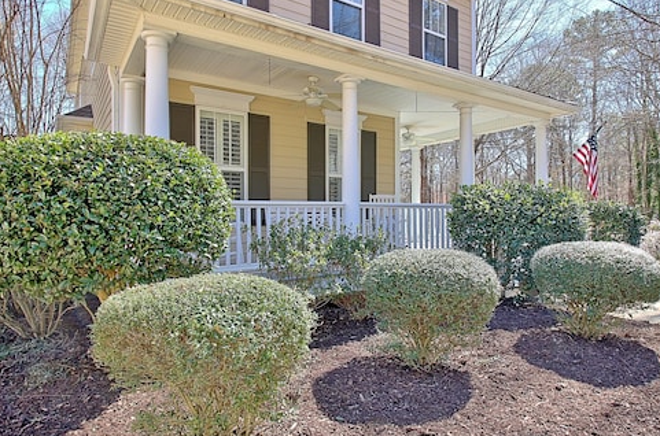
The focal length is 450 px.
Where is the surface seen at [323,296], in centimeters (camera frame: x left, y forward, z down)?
(7, 508, 89)

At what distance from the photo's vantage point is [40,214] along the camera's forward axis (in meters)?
3.31

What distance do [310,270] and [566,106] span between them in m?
7.42

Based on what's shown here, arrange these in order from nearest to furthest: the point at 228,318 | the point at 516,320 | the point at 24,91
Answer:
1. the point at 228,318
2. the point at 516,320
3. the point at 24,91

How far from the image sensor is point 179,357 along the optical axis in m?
2.14

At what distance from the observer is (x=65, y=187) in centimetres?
340

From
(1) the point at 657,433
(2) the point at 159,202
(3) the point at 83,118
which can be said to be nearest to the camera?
(1) the point at 657,433

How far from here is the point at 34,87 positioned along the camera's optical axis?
7.82 meters

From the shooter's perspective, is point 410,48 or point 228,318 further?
point 410,48

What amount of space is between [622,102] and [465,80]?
803 inches

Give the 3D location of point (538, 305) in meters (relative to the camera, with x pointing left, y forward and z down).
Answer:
(-2.79, 5.88, 1.16)

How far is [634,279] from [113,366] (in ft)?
13.8

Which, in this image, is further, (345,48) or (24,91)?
(24,91)

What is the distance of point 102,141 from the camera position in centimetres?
370

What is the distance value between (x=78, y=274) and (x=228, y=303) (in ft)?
5.82

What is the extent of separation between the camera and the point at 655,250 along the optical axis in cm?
835

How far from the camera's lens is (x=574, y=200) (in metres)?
6.16

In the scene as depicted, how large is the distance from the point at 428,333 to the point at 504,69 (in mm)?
16952

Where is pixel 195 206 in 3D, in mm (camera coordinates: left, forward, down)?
(1133, 3856, -101)

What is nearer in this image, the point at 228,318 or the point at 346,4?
the point at 228,318

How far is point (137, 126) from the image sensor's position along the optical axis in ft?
22.1

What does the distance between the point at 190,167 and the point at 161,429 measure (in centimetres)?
225

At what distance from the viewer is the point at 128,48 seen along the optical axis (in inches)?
232
